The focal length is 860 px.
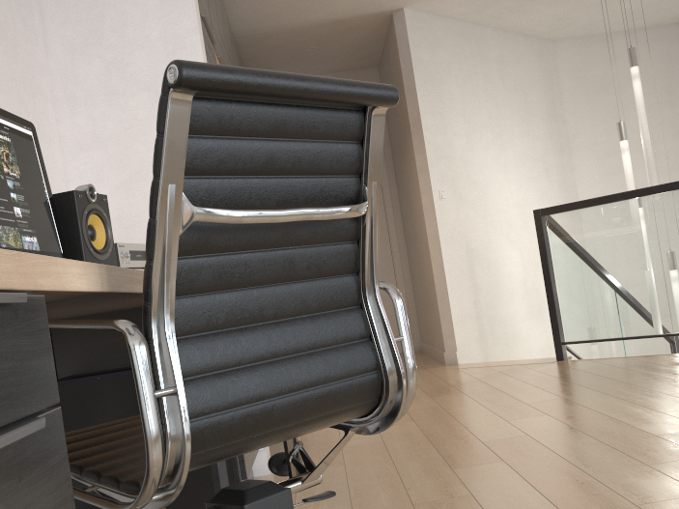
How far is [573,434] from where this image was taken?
10.4 ft

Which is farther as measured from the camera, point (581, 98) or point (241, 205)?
point (581, 98)

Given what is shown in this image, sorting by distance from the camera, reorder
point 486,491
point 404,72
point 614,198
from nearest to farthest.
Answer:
point 486,491 < point 614,198 < point 404,72

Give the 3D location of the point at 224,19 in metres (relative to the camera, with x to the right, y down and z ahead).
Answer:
(-0.71, -1.45, 5.33)

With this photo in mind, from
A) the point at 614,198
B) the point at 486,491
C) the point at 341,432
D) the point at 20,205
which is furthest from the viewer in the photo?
the point at 614,198

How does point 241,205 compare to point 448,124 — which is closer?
point 241,205

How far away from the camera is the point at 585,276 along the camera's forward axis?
213 inches

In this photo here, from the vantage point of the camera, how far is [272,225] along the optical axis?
53.2 inches

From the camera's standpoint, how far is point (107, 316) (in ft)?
8.90

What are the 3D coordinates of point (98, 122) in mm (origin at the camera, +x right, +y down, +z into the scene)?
(-944, -517, 3373)

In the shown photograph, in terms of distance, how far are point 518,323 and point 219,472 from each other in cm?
488

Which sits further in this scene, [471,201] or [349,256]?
[471,201]

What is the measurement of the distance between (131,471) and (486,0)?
19.5ft

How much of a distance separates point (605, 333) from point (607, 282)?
0.32 metres

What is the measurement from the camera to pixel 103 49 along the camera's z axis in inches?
133

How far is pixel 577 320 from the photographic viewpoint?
18.0ft

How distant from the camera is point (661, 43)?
321 inches

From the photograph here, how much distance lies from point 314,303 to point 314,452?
233 cm

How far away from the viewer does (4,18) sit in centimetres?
292

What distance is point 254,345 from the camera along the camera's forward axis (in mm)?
1326

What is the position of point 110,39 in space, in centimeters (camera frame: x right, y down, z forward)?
(-90, -84, 339)

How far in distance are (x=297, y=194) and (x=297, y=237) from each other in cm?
7

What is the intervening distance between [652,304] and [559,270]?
0.64 m
